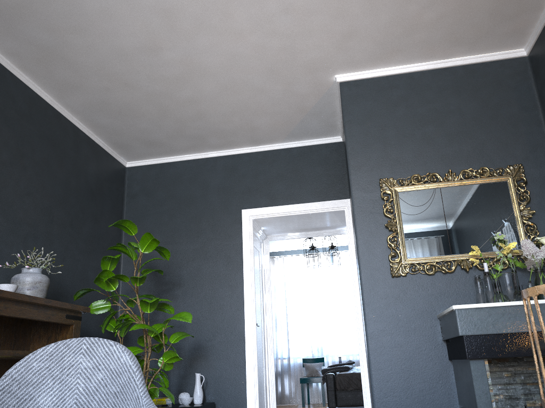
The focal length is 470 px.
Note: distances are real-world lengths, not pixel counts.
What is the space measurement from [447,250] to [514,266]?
0.44 meters

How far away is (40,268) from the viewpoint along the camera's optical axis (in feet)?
11.0

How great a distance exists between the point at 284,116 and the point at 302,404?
545 centimetres

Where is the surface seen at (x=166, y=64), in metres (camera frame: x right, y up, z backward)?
(-0.84, 1.17, -3.74)

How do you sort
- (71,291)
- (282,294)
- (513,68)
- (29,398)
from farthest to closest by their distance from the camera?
(282,294)
(71,291)
(513,68)
(29,398)

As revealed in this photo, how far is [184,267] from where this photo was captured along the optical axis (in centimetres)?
496

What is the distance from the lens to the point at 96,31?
132 inches

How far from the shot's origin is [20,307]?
290 cm

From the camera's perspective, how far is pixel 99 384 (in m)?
1.59

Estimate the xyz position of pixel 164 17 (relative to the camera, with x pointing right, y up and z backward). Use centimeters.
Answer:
(-75, 134, -325)

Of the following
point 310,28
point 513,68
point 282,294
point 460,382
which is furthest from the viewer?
point 282,294

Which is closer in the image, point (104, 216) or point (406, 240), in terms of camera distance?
point (406, 240)

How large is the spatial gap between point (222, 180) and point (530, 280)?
3.14 m

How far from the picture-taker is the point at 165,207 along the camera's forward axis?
5.21 meters

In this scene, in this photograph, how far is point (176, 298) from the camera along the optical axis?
4871mm

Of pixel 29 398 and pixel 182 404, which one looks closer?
pixel 29 398

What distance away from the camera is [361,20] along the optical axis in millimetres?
3366

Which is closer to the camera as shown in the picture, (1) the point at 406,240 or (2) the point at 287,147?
(1) the point at 406,240

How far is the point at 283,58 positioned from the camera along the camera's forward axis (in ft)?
12.3

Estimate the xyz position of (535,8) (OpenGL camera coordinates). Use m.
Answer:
(1.86, 1.43, -3.33)

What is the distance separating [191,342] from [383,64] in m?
3.16

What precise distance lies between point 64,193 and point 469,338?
3.46 m

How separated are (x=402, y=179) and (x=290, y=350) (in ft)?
19.9
